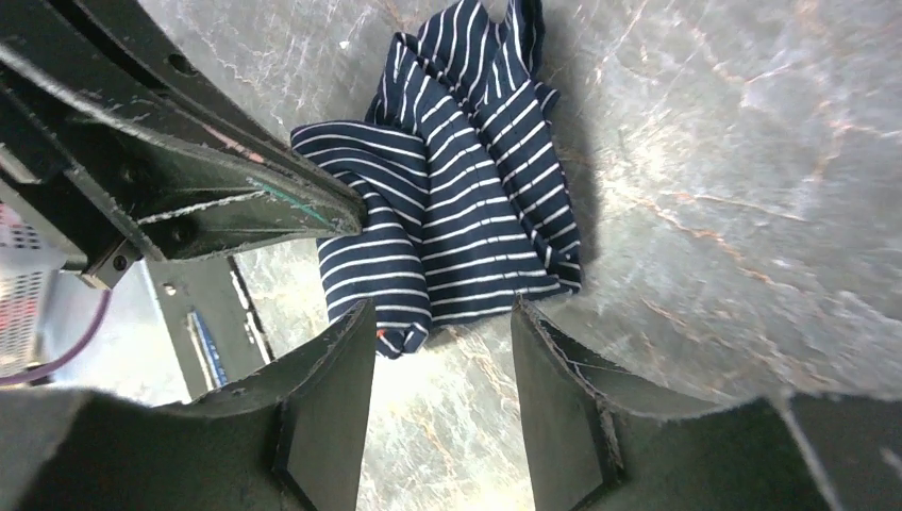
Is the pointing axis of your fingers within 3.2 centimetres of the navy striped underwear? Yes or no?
yes
